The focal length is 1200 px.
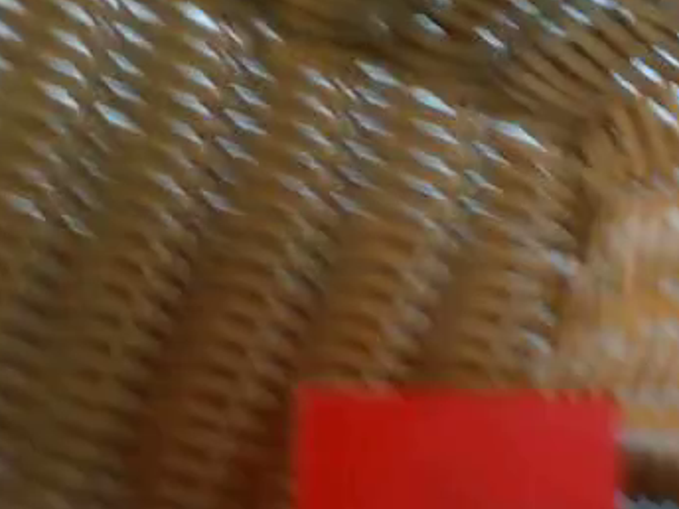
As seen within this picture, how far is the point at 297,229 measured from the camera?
260 mm

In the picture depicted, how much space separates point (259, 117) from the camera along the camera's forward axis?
0.262m

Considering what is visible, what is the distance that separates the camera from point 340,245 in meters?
0.261

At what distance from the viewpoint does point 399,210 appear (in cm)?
26.4

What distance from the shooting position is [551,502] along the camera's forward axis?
18.9 cm

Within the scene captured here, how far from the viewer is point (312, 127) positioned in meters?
0.264

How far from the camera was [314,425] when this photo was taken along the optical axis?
18.8 cm

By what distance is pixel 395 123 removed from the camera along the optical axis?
0.874ft
